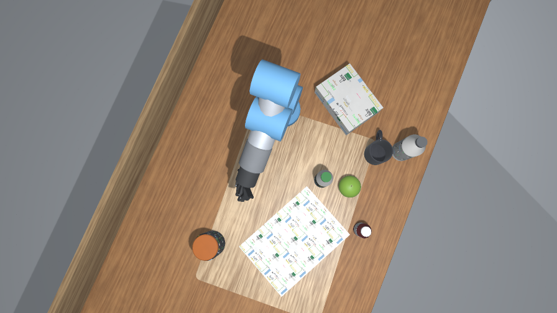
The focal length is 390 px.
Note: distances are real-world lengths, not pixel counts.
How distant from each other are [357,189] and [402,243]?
1.073 metres

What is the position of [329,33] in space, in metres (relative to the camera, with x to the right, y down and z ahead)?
(0.178, -0.425, 1.338)

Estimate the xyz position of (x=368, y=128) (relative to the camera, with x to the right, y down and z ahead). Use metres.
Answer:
(0.301, -0.093, 1.296)

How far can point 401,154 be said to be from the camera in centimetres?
119.5

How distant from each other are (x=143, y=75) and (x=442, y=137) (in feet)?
5.790

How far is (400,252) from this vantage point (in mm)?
2115

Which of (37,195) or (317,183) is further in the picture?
(37,195)

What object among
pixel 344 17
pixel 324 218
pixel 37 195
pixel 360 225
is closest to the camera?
pixel 360 225

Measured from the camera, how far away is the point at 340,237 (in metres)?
1.255

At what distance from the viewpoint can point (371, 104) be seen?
4.040ft

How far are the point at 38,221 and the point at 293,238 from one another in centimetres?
168.5

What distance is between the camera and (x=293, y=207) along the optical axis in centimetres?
127.0

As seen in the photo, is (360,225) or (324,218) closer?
(360,225)

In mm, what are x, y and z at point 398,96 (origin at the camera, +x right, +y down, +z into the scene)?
(406, -203, 1306)

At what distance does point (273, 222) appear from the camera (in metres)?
1.267

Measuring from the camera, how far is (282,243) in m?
1.258

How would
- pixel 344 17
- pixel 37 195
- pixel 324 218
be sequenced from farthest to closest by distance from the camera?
pixel 37 195
pixel 344 17
pixel 324 218

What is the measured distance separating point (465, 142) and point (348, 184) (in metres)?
1.286

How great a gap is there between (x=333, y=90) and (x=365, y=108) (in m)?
0.117

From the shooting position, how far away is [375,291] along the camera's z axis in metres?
1.233

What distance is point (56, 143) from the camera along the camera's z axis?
7.342 feet

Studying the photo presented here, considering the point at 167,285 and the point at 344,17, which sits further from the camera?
the point at 344,17

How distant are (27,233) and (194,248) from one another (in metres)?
1.573
